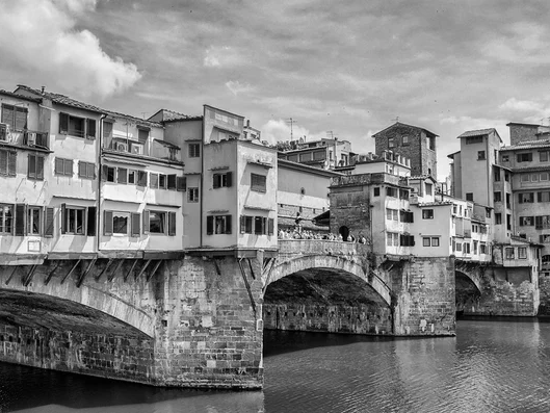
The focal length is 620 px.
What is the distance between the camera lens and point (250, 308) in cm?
3536

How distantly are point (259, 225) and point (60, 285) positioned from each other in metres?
11.8

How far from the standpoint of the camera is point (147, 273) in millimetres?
35392

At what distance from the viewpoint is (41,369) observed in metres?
40.5

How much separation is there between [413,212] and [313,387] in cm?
2691

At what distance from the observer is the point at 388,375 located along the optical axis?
4133 cm

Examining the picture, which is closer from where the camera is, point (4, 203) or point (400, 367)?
point (4, 203)

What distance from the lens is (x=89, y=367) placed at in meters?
38.3

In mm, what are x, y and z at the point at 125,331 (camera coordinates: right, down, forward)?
(-8557, 7131, 35503)

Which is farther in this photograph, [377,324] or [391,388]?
[377,324]

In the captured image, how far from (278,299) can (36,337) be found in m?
27.7

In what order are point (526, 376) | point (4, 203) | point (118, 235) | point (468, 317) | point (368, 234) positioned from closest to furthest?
point (4, 203) → point (118, 235) → point (526, 376) → point (368, 234) → point (468, 317)

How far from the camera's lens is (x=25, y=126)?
1167 inches

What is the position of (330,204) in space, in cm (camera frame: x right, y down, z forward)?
(521, -20, 5900)

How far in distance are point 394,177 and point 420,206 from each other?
3.73 meters

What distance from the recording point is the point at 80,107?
3093cm

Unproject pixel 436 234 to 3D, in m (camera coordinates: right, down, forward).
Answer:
(15.10, 2.63, 58.54)

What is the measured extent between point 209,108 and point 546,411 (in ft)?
81.5

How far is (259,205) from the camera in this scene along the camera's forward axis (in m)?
37.1

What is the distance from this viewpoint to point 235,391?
34291mm

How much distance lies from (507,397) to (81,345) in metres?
25.6

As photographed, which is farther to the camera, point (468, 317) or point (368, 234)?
point (468, 317)

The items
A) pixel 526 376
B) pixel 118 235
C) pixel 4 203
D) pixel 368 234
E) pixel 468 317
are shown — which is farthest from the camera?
pixel 468 317
